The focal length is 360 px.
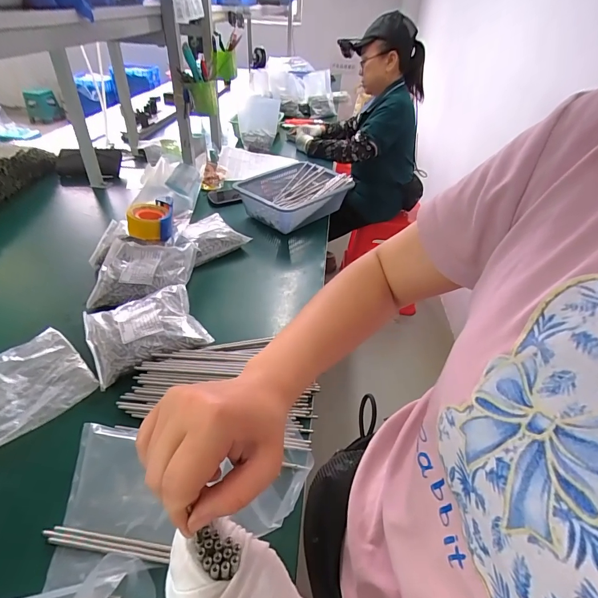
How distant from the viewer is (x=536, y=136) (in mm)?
229

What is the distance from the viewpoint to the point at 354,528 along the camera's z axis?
1.144 feet

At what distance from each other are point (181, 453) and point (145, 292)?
601 mm

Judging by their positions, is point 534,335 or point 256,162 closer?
point 534,335

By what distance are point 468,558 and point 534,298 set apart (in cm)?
16.7

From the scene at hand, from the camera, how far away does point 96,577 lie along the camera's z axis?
393 millimetres

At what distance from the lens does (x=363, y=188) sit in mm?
1427

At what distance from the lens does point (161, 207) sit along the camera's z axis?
0.89m

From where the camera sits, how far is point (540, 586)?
6.55 inches

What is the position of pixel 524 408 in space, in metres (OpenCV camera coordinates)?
(0.117, 0.057, 0.189)

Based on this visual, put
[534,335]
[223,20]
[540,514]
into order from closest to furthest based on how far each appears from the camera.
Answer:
[540,514] < [534,335] < [223,20]

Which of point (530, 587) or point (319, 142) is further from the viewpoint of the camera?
point (319, 142)

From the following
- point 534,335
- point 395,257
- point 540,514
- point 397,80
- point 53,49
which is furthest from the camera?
point 397,80

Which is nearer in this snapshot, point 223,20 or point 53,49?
point 53,49

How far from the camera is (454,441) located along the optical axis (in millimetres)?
226

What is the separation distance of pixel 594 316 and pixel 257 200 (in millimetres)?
852

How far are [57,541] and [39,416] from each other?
0.619 feet

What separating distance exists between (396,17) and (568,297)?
4.013 feet

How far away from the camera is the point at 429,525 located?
26.7cm

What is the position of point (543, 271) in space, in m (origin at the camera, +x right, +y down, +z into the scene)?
(0.136, -0.015, 0.203)

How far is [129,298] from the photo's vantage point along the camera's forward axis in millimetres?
730

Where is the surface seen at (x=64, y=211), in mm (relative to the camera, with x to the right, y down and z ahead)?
(-667, -249, 1037)
